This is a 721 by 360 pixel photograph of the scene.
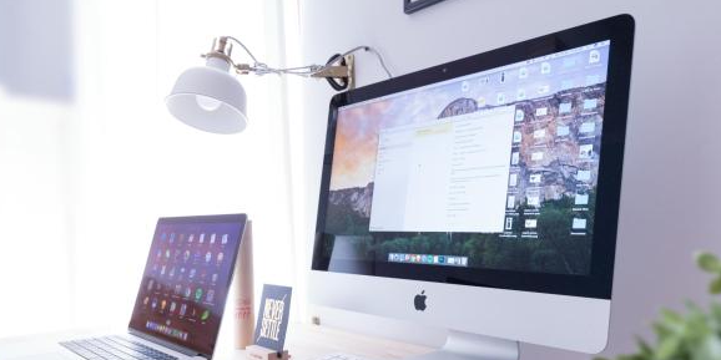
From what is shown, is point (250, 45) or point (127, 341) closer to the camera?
point (127, 341)

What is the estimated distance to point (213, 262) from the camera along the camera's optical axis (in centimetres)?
103

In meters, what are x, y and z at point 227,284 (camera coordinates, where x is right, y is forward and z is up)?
(-0.24, 0.97, -0.19)

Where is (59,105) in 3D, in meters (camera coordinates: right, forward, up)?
(-0.72, 1.30, 0.18)

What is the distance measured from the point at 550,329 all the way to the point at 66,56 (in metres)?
1.25

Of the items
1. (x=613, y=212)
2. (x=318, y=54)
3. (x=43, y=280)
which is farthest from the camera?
(x=318, y=54)

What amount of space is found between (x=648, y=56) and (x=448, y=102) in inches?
11.9

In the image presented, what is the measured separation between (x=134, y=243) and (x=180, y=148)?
270 millimetres

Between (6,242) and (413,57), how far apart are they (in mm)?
1005

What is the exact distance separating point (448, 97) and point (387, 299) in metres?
0.33

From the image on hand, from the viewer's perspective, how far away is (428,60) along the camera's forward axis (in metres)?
1.15

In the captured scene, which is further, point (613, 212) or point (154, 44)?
point (154, 44)

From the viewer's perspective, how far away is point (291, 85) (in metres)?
1.57

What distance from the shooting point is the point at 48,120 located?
4.20 feet

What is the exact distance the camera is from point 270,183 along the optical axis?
5.04 ft

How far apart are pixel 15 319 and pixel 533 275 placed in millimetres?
1153

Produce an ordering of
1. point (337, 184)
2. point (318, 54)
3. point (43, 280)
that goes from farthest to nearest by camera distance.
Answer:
point (318, 54) → point (43, 280) → point (337, 184)

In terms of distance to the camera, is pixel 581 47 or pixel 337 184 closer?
pixel 581 47

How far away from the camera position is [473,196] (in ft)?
2.50

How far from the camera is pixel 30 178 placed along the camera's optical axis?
1.25 meters

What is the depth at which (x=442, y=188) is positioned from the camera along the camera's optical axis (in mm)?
806

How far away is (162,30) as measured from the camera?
1418 mm

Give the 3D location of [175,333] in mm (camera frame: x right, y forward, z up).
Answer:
(-351, 1023, -291)
